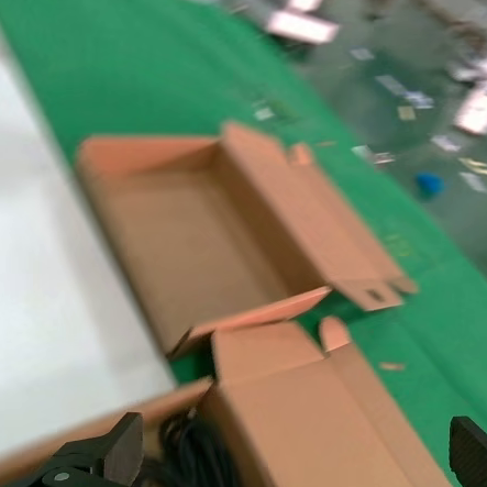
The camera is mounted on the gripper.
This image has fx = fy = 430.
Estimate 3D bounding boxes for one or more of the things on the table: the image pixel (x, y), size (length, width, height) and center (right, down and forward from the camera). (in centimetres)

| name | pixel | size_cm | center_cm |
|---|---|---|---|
| open cardboard box | [235, 229] | [39.2, 30.1, 4.7] | [2.9, -2.8, 52.6] |

